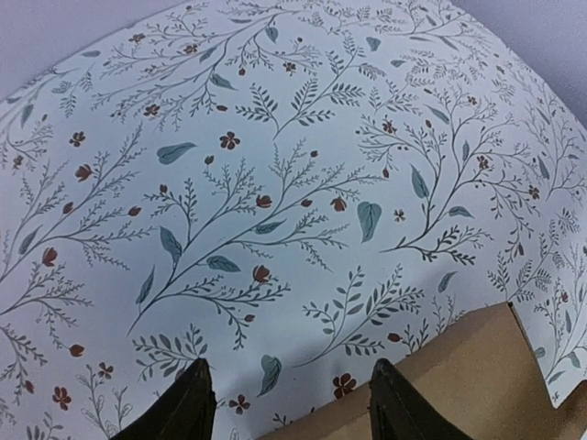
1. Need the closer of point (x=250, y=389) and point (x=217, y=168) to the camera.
point (x=250, y=389)
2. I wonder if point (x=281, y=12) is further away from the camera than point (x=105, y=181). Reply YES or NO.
YES
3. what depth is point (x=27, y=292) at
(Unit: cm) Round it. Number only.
18
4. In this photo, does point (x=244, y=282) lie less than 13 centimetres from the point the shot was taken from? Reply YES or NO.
NO
